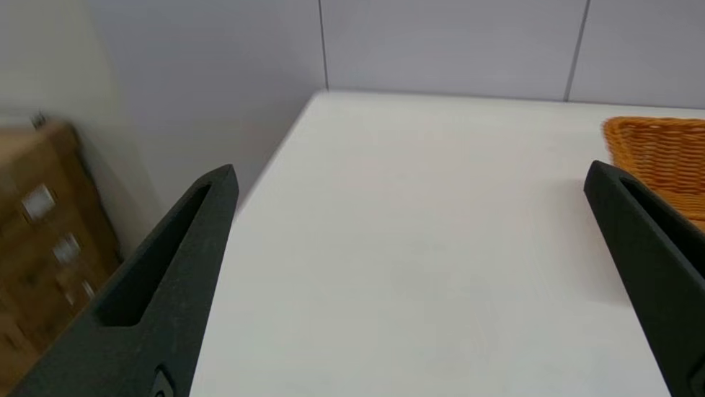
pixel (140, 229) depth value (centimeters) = 121.7
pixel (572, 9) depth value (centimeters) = 64.6
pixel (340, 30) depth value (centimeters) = 73.6
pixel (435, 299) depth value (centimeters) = 42.3
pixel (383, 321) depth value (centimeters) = 40.6
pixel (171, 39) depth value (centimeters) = 80.4
